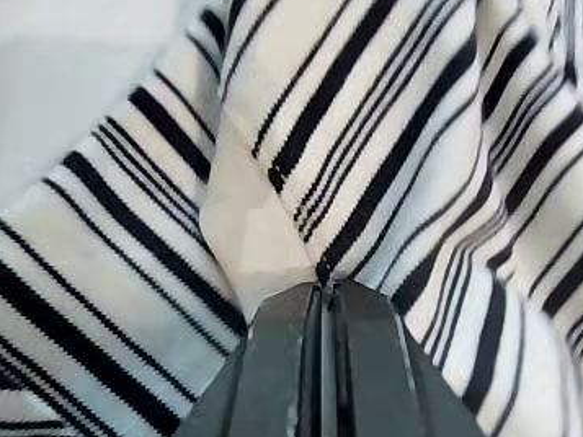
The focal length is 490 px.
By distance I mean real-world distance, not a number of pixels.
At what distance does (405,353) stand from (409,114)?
0.180ft

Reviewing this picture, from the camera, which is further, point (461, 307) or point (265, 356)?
point (461, 307)

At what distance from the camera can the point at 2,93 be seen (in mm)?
102

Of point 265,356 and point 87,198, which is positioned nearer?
point 265,356

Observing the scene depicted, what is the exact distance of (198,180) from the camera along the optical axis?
0.338 feet

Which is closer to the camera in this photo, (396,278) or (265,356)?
(265,356)

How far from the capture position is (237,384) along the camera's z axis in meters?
0.07

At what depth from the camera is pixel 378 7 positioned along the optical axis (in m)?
0.11

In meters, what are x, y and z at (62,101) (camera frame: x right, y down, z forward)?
(-0.044, -0.022, 0.103)

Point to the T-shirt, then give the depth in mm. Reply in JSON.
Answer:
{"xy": [353, 137], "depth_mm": 103}

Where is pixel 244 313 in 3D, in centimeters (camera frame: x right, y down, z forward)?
(-0.9, 1.9, 9.9)

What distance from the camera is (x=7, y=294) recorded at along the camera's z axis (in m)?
0.09

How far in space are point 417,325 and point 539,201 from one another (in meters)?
0.04

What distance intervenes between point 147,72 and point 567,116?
0.09 meters

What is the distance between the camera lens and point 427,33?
10.8 centimetres

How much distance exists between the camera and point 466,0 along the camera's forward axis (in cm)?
11.1

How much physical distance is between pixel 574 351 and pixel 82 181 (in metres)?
0.11

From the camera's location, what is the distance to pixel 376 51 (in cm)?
10.7
